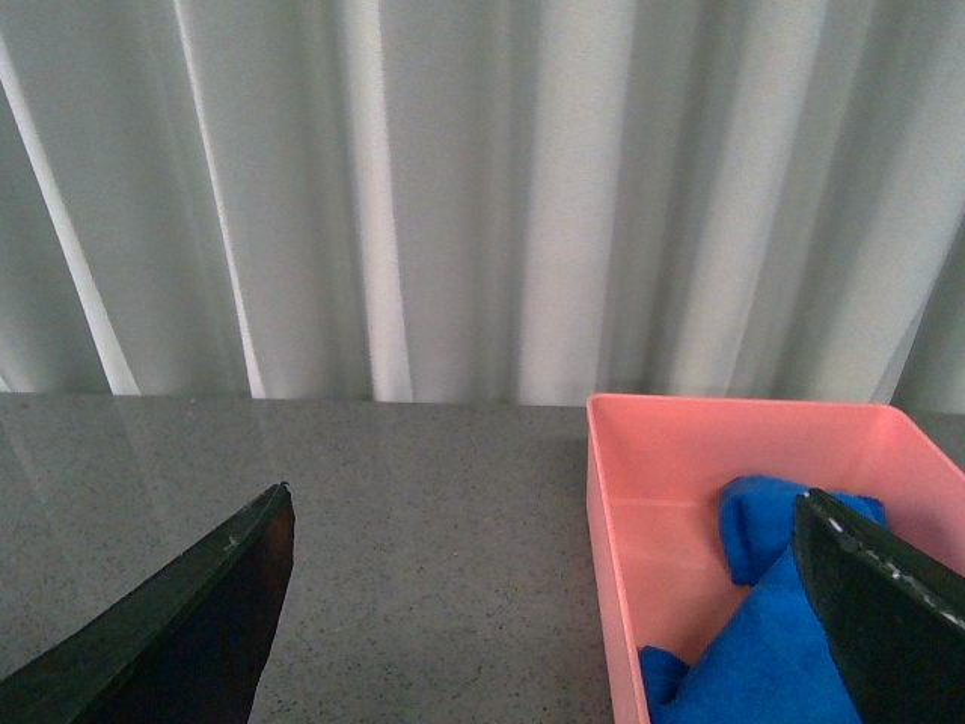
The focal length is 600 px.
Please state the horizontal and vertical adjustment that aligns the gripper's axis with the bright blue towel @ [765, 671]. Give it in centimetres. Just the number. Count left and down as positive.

-14.7, 23.8

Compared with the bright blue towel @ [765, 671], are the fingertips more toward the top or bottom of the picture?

top

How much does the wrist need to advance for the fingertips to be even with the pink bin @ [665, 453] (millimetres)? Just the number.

330

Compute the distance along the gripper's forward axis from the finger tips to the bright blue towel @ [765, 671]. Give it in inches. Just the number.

4.9

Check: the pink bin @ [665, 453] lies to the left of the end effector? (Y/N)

N

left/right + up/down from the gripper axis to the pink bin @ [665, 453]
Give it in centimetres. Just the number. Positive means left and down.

-14.6, 24.7

